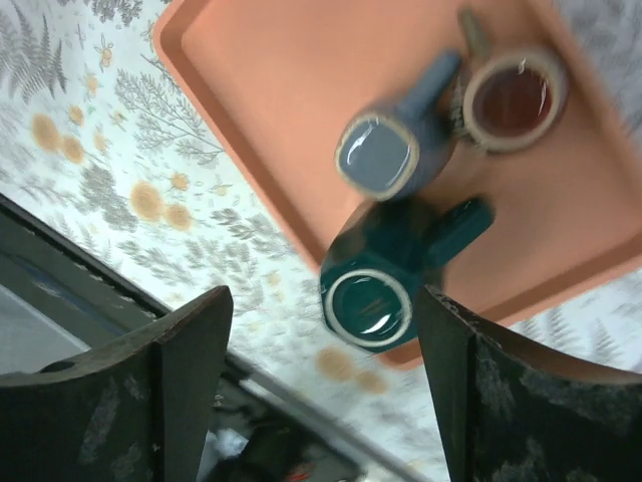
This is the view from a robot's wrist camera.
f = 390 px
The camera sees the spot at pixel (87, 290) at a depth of 49.4 cm.
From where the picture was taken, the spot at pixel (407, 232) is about 23.8 cm away.
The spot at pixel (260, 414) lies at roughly 44.9 cm from the camera.
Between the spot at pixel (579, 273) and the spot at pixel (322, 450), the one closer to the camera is the spot at pixel (579, 273).
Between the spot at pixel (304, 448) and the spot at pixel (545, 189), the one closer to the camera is the spot at pixel (545, 189).
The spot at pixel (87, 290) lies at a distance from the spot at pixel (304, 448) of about 33.0 cm.
